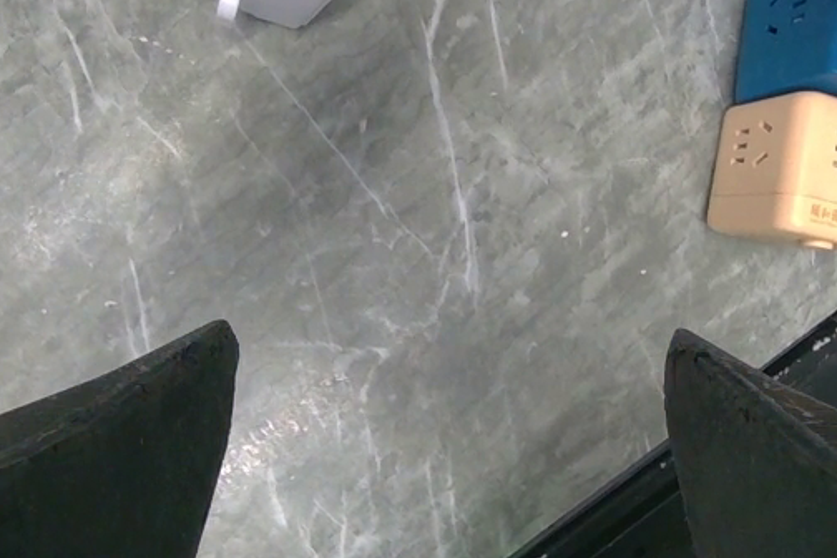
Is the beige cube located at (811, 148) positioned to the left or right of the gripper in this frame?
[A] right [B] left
A
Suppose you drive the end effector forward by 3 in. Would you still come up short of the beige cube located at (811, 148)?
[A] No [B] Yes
B
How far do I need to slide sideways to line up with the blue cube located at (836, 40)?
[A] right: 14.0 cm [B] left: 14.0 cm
A
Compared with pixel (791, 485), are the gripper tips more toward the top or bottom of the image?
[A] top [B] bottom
A
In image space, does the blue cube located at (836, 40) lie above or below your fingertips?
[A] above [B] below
A
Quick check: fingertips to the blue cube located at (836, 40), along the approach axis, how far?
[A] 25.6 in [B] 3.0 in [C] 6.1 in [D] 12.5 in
C
